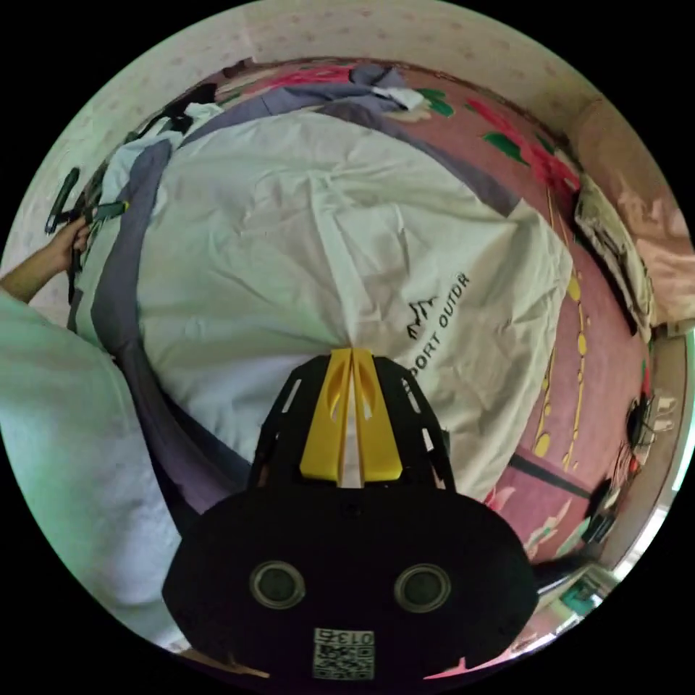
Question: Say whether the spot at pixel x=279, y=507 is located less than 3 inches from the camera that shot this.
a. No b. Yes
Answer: b

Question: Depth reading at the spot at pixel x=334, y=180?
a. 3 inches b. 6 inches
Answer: b

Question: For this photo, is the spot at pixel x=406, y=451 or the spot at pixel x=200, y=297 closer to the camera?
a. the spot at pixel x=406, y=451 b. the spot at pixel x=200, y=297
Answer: a

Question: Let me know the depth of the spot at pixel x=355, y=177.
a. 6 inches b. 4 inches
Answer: a

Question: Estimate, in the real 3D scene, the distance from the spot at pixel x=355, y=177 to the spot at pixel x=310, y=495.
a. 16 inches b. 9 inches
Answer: b

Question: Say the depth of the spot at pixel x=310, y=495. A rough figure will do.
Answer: 2 inches

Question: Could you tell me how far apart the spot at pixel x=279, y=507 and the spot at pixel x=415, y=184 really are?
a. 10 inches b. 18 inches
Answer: a

